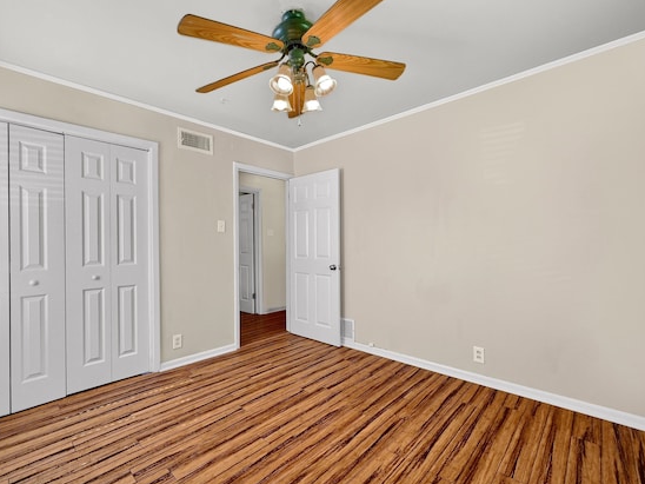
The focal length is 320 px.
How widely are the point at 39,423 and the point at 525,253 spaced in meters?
3.74

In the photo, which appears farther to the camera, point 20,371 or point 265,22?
point 20,371

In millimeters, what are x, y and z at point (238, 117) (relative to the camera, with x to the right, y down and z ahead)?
(-859, -1265, 3157)

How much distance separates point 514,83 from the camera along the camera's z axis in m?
2.59

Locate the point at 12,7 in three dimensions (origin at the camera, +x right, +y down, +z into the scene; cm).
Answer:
(-173, -130, 167)

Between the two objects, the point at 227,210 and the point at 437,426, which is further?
the point at 227,210

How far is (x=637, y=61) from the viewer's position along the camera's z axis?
2.16m

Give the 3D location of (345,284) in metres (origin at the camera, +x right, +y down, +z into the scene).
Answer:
(0.26, 0.50, 3.74)

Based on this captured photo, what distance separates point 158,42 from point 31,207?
154cm

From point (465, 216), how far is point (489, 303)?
0.77 meters

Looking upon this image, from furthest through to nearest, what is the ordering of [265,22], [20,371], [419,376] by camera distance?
[419,376]
[20,371]
[265,22]

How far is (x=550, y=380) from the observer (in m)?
2.45

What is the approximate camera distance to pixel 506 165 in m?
2.64

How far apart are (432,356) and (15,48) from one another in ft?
13.2

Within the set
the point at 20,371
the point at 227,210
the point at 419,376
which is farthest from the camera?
the point at 227,210

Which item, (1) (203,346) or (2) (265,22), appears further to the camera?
(1) (203,346)

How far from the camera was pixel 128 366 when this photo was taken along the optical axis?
276cm

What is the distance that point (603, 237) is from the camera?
2.26 metres

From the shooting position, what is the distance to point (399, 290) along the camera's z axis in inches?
129

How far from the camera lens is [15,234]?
7.20 ft

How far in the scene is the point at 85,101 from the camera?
2518mm

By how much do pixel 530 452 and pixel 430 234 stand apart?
1749 millimetres

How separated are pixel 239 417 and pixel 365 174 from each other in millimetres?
2619
